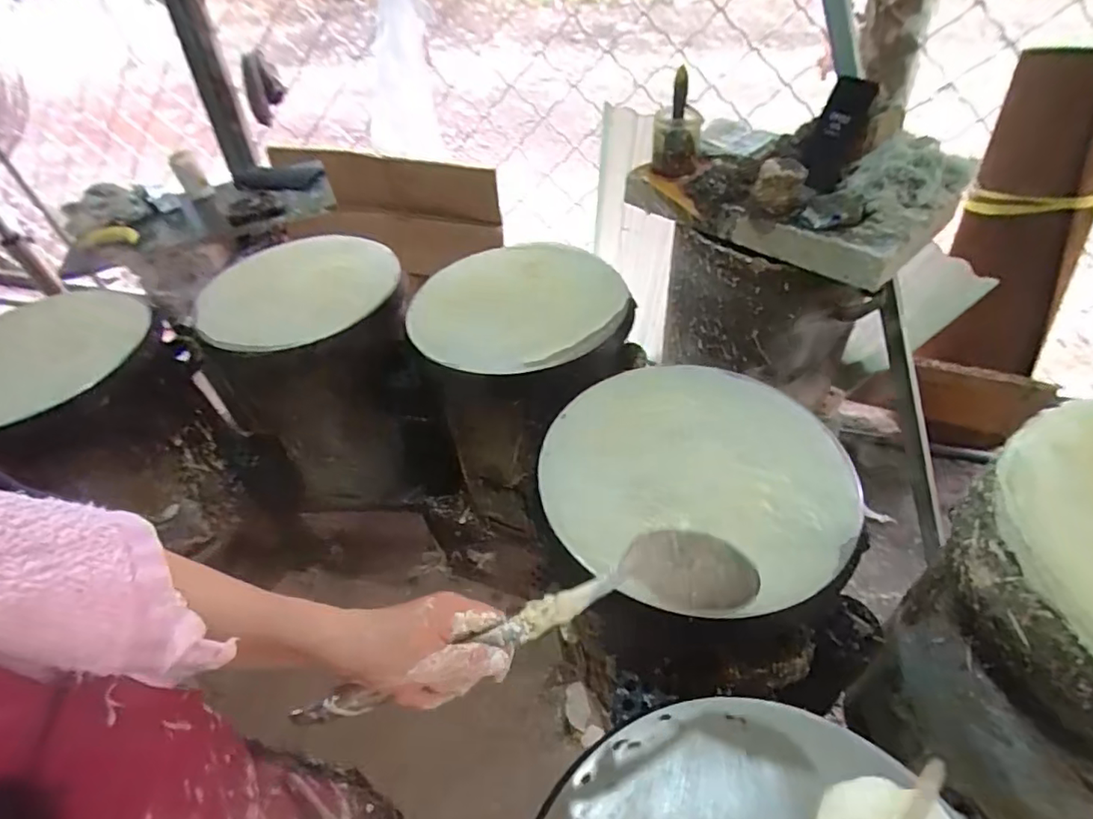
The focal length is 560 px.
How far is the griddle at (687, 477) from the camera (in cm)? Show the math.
Edges: (539, 492), (863, 492)
True size ≈ 41.6 cm
Size in the image = 863 - 539 = 324 px
Depth = focal length * true size / size in the image = 560 * 41.6 / 324 = 71.9 cm
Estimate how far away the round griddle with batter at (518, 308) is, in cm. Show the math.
Edges: (405, 327), (628, 288)
True size ≈ 40.5 cm
Size in the image = sqrt((628 - 405)^2 + (327 - 288)^2) = 226 px
Depth = focal length * true size / size in the image = 560 * 40.5 / 226 = 100.4 cm
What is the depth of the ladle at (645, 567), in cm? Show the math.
Edges: (291, 717), (761, 584)
True size ≈ 35.4 cm
Size in the image = sqrt((761 - 291)^2 + (717 - 584)^2) = 488 px
Depth = focal length * true size / size in the image = 560 * 35.4 / 488 = 40.6 cm
